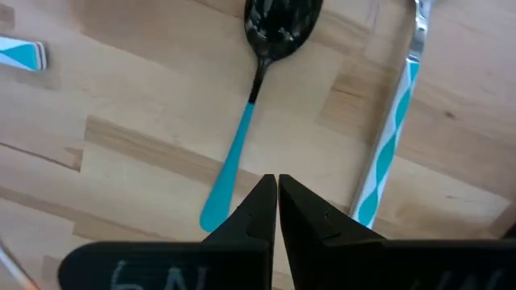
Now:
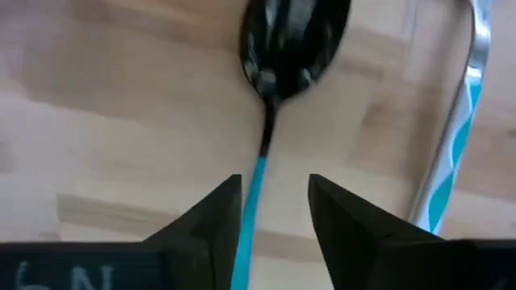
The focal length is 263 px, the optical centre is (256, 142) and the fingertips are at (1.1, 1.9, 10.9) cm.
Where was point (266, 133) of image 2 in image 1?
[255, 86]
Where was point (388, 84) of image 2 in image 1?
[352, 60]
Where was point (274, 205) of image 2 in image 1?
[255, 148]
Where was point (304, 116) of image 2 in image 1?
[286, 77]
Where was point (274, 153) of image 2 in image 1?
[260, 104]
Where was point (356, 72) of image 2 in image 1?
[329, 46]
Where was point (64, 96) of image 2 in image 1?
[109, 35]
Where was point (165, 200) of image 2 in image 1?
[172, 133]
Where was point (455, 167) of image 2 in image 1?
[396, 133]
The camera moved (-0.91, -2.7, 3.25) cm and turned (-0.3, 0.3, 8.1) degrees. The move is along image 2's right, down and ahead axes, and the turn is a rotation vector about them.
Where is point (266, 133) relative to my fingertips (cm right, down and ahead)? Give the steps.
Same point in image 1: (255, 86)
Lens distortion: small
With the camera's turn undone = (255, 86) rotated by (0.3, -0.3, -8.1) degrees = (246, 85)
Parallax in y = 85 - 133 = -48 px
Pixels from centre = 85 - 142 = -57 px
Depth = (focal length * move down - pixels from centre * move ahead) / parallax = (263 * (-2.7) - (-57) * 3.25) / (-48) = (-710.1 - (-185.25)) / (-48) = -524.85 / (-48) = 10.9 cm
Right of the camera = (x - centre x) * depth / focal length = (266 - 256) * 10.9 / 263 = 0.4 cm
Down from the camera = (y - centre y) * depth / focal length = (133 - 142) * 10.9 / 263 = -0.4 cm
Offset = (right, down, depth) - fingertips = (0.4, -0.4, 10.9) - (1.1, 1.9, 10.9) = (-0.7, -2.3, 0.0) cm
Between the fingers? no
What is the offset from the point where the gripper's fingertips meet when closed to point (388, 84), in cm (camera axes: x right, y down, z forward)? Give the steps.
Same point in image 1: (352, 60)
Lens distortion: small
With the camera's turn undone = (352, 60) rotated by (0.3, -0.3, -8.1) degrees = (338, 46)
Parallax in x = 338 - 388 = -50 px
Pixels from centre = 338 - 256 = 82 px
Depth = (focal length * move right - pixels from centre * move ahead) / parallax = (263 * (-0.91) - 82 * 3.25) / (-50) = (-239.33 - 266.5) / (-50) = -505.83 / (-50) = 10.1 cm
Right of the camera = (x - centre x) * depth / focal length = (388 - 256) * 10.1 / 263 = 5.1 cm
Down from the camera = (y - centre y) * depth / focal length = (84 - 142) * 10.1 / 263 = -2.2 cm
Offset = (right, down, depth) - fingertips = (5.1, -2.2, 10.1) - (1.1, 1.9, 10.9) = (4.0, -4.1, -0.8) cm
Between the fingers? no
